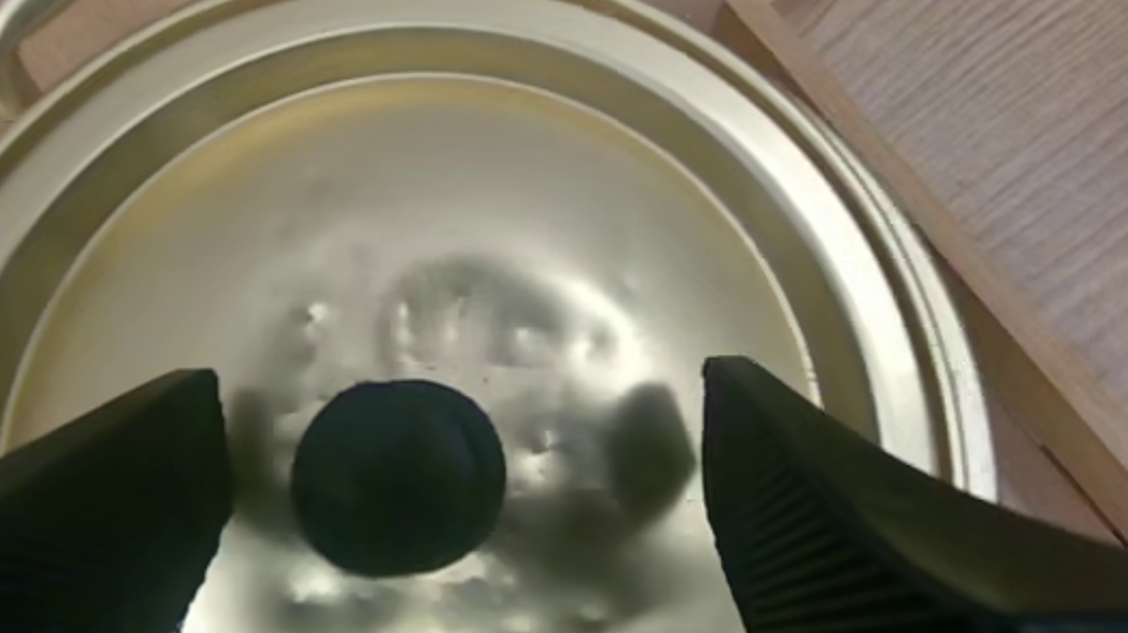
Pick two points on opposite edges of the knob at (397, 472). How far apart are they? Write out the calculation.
Physical span ≈ 2.7 cm
Endpoints: (397, 382), (397, 575)
Apparent span = 575 - 382 = 193 px
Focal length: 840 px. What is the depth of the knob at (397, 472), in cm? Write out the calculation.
Depth = focal length * physical span / apparent span = 840 * 2.7 / 193 = 11.8 cm
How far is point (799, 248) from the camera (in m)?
0.14
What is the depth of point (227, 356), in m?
0.13
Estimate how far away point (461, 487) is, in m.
0.11
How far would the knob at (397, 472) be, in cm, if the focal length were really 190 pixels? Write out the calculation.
Depth = focal length * physical span / apparent span = 190 * 2.7 / 193 = 2.7 cm
